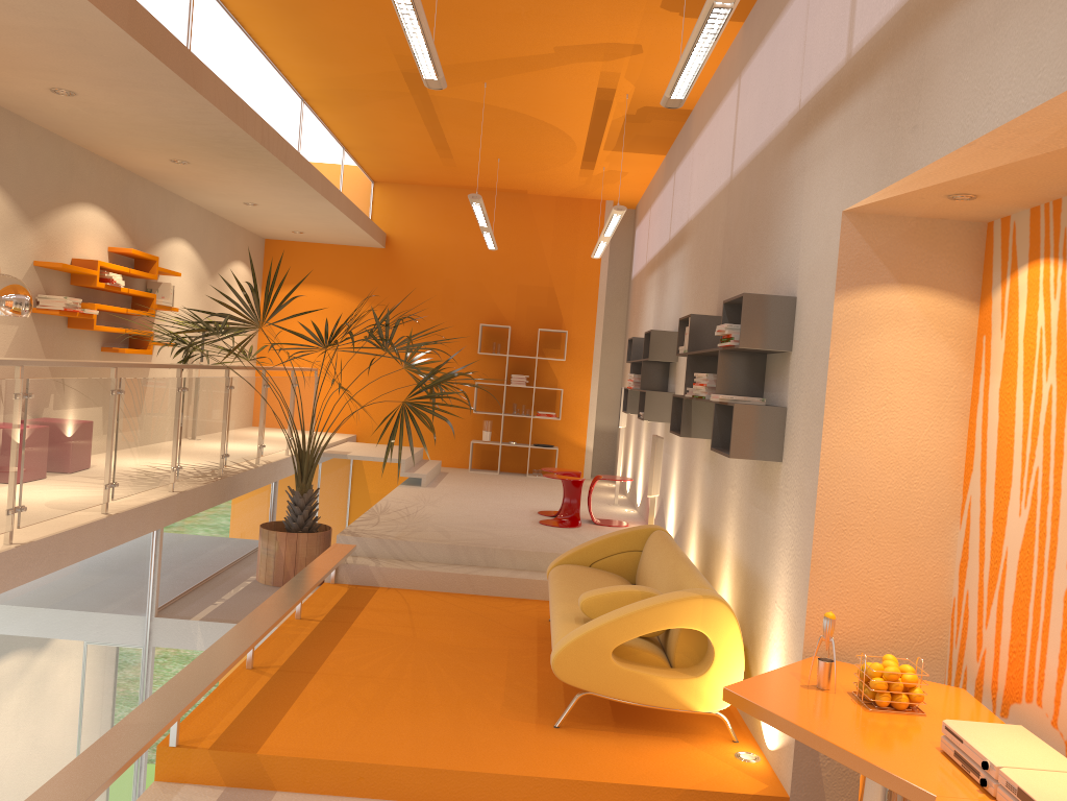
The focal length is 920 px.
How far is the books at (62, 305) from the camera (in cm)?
717.4
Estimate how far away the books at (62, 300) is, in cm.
718.4
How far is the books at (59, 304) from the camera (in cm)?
718.1
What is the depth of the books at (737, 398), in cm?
464.5
